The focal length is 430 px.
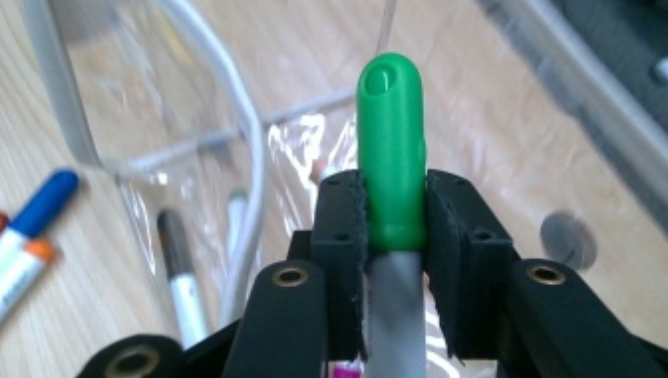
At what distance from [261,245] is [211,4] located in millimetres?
213

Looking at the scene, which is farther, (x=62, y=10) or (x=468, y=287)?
(x=62, y=10)

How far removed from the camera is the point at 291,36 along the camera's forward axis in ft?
1.198

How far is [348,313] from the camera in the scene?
0.075 meters

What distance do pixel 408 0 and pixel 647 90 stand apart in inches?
51.17

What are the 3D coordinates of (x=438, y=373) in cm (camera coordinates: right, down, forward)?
(6.8, 11.9, 27.9)

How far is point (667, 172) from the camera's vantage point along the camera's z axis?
108mm

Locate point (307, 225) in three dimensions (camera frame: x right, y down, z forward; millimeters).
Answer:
(-18, 25, 303)

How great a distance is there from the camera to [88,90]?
319mm

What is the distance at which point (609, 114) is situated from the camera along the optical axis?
4.57 inches

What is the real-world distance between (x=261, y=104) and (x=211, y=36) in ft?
0.733

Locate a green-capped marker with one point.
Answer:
(392, 150)

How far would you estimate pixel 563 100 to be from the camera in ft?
1.266

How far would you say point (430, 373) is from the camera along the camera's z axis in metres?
0.278

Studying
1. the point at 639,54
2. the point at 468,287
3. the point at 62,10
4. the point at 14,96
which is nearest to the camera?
the point at 468,287

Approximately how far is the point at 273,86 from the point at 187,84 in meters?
0.064

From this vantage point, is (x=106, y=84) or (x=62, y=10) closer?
(x=62, y=10)

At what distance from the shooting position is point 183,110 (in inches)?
12.73
